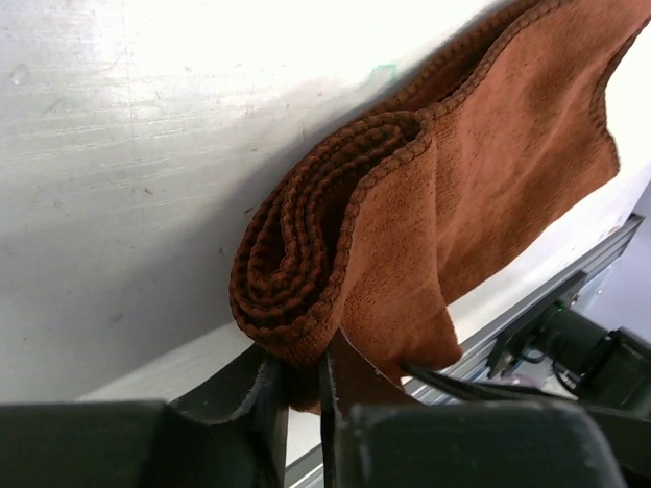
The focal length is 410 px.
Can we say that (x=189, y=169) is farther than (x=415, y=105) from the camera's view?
No

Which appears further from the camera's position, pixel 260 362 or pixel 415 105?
pixel 415 105

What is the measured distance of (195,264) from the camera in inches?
4.93

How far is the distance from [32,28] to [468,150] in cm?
13.7

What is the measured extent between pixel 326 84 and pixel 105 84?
6.1 centimetres

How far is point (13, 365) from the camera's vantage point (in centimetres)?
10.4

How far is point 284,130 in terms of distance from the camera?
12.2 centimetres

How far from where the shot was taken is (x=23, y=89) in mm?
78

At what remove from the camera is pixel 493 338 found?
0.406 meters

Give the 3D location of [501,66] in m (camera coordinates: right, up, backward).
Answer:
(0.064, 0.064, -0.146)

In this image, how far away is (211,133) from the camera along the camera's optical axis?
107mm

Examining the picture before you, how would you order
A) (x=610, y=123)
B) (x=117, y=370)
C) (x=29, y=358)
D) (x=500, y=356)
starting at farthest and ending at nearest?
(x=500, y=356) > (x=610, y=123) > (x=117, y=370) > (x=29, y=358)

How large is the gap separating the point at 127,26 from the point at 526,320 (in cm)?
44.3

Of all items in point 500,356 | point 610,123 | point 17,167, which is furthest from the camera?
point 500,356

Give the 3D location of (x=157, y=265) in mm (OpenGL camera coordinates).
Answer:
(-48, -6, -116)

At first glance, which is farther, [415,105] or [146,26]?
[415,105]

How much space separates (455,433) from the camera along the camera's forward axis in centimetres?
3.2

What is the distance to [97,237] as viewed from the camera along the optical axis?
0.333ft

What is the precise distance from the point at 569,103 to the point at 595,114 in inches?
1.10

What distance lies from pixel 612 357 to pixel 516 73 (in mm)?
376

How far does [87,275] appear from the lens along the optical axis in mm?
105

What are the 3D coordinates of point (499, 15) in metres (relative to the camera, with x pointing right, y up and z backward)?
(0.064, 0.084, -0.148)

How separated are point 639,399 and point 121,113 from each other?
479 millimetres
